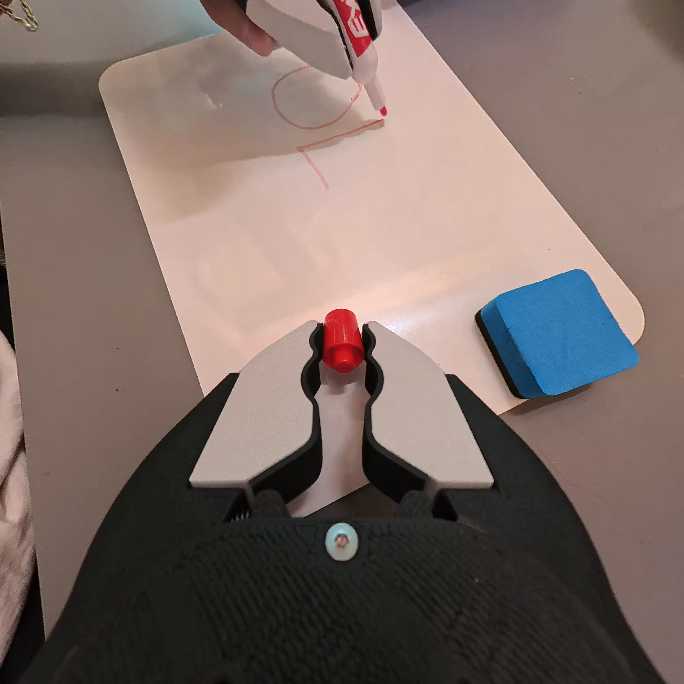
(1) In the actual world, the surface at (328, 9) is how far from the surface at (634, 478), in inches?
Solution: ~10.5in
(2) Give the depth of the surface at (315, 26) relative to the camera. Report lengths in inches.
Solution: About 5.4in.
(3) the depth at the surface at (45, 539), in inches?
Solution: It's roughly 5.0in from the lens.
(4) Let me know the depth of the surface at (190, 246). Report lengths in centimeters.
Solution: Roughly 16.6cm.
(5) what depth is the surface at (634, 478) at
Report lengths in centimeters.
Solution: About 13.5cm from the camera.
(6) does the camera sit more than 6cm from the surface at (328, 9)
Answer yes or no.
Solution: Yes
